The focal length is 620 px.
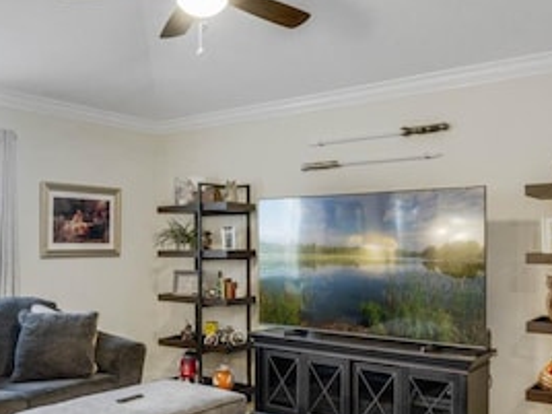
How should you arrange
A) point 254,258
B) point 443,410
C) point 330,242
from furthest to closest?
point 254,258 > point 330,242 > point 443,410

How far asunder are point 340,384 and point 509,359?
1.09 m

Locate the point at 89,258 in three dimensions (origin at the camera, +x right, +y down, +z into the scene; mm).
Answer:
(-1588, 442, 5135)

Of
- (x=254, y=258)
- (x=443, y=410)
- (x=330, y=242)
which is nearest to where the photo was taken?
(x=443, y=410)

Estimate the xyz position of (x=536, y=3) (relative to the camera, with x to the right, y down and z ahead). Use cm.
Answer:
(128, -100, 324)

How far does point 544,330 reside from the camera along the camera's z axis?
348cm

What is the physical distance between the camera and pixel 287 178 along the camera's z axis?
507cm

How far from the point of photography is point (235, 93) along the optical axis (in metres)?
4.86

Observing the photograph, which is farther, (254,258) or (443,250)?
(254,258)

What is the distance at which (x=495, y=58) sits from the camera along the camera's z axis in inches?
158

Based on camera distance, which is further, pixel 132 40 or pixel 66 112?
pixel 66 112

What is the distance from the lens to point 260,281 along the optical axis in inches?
187

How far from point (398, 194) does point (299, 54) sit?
1102 mm

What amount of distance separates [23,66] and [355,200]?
2.38 metres

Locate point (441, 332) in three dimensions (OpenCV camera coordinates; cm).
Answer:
(103, 80, 391)

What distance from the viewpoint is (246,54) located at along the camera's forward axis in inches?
158

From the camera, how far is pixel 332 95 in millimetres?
4789

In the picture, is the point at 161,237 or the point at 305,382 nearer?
the point at 305,382

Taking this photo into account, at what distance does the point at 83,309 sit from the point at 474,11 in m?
3.66

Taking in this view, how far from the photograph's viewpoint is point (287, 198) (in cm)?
468

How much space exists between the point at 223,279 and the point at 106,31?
8.03 ft

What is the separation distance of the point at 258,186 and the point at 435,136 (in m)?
1.53

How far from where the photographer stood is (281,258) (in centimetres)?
466
